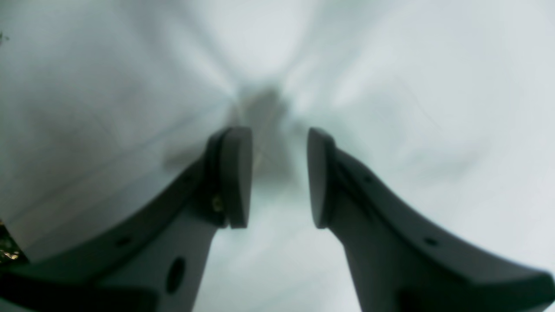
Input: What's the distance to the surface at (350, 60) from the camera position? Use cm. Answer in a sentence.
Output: The distance between the lens and the surface at (350, 60) is 15.8 cm.
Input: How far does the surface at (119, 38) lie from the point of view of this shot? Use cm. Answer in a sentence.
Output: The surface at (119, 38) lies at roughly 16.8 cm from the camera.
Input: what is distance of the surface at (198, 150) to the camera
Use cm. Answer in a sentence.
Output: Measured from the camera, the surface at (198, 150) is 16.7 cm away.
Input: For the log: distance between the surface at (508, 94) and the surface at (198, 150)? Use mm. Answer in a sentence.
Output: The 3D distance between the surface at (508, 94) and the surface at (198, 150) comes to 209 mm.
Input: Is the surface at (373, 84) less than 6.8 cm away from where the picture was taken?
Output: No.
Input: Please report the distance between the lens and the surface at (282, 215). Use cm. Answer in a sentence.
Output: In this image, the depth of the surface at (282, 215) is roughly 16.6 cm.
